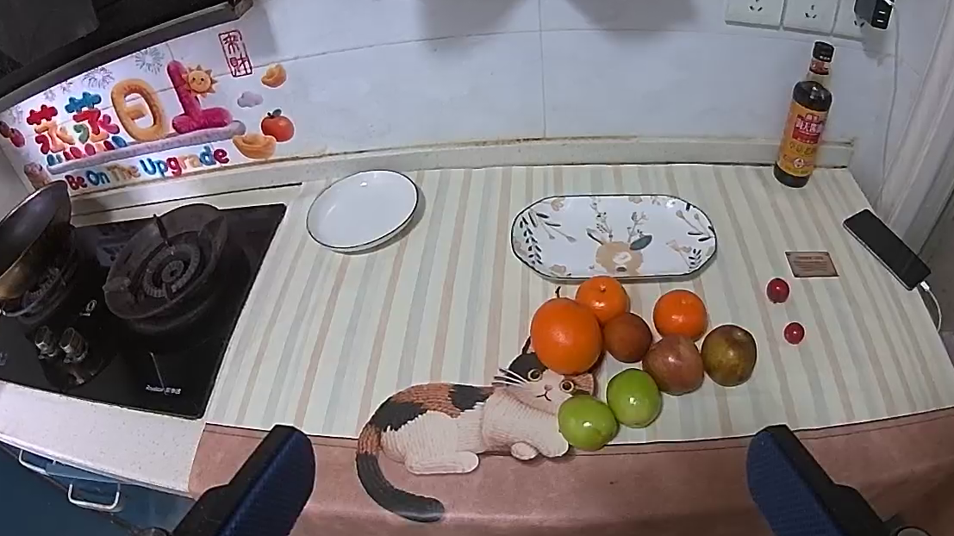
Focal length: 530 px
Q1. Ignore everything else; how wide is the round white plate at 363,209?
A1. It's about 18.2 centimeters across.

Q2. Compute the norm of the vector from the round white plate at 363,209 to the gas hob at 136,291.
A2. About 41.0 centimeters.

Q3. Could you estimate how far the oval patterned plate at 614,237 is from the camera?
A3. The depth is 72.4 centimeters.

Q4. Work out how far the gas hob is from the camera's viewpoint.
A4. I'd estimate 68.3 centimeters.

